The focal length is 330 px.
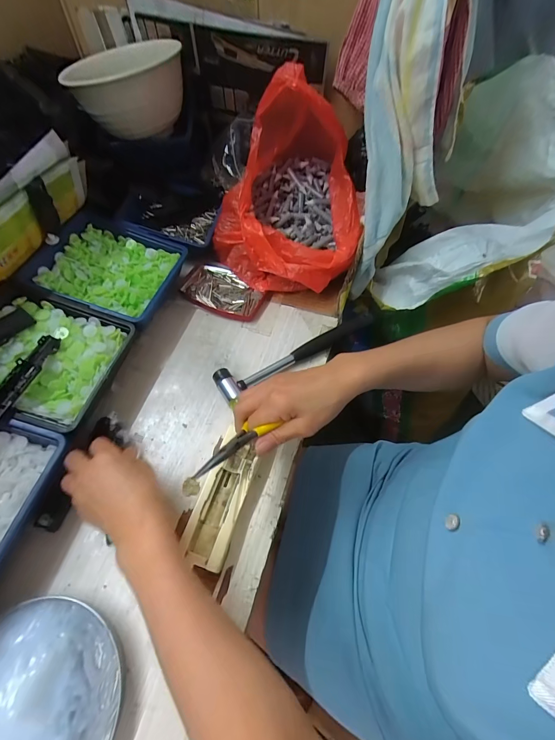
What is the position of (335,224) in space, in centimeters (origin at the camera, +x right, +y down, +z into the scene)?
(8.3, -20.8, 47.1)

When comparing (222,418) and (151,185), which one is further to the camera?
(151,185)

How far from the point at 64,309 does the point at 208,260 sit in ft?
0.69

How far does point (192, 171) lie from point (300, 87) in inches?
9.24

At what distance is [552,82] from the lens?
20.74 inches

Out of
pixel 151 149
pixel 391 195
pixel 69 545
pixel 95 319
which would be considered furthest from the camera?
pixel 151 149

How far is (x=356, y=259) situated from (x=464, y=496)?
33.9 centimetres

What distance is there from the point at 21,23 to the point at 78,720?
2.976 ft

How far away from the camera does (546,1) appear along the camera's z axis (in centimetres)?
59.0

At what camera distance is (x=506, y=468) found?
230mm

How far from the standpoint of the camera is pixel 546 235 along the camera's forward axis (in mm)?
442

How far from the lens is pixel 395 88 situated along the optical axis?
393 millimetres

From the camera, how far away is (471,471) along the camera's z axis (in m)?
0.25

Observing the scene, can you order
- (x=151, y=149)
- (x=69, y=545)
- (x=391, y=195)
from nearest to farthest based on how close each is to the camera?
(x=69, y=545) → (x=391, y=195) → (x=151, y=149)

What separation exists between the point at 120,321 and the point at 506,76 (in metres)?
0.70

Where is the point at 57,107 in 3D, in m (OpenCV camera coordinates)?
(-0.284, -0.339, 0.427)

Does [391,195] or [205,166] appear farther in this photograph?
[205,166]

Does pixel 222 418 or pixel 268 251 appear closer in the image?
pixel 222 418

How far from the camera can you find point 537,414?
0.731ft

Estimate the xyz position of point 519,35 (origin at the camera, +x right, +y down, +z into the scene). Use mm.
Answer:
(446, -616, 609)

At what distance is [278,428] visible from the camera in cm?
30.4

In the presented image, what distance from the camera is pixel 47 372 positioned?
371 mm

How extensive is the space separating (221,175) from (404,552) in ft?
1.97
